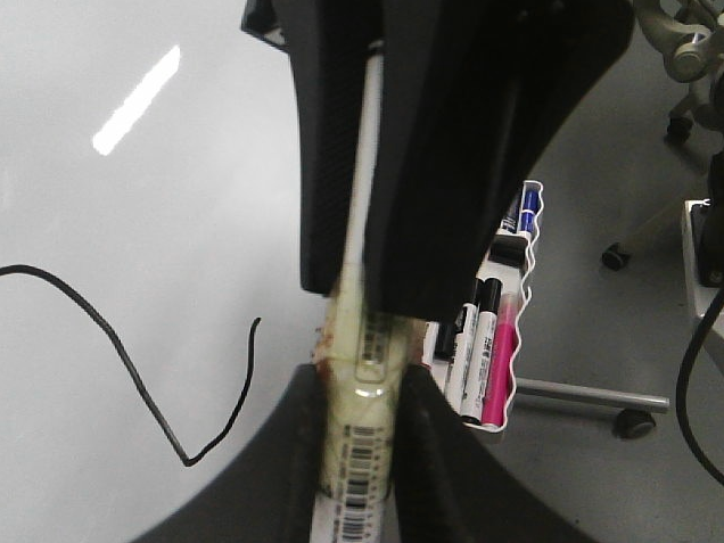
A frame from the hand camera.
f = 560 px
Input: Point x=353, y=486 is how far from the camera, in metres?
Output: ~0.099 metres
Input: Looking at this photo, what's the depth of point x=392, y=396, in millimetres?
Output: ~107 millimetres
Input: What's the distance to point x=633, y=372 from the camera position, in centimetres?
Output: ~113.1 centimetres
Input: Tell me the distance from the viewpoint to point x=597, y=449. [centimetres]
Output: ~108.3 centimetres
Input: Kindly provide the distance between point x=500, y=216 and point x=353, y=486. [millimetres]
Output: ~61 millimetres
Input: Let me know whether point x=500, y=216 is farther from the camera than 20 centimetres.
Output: no
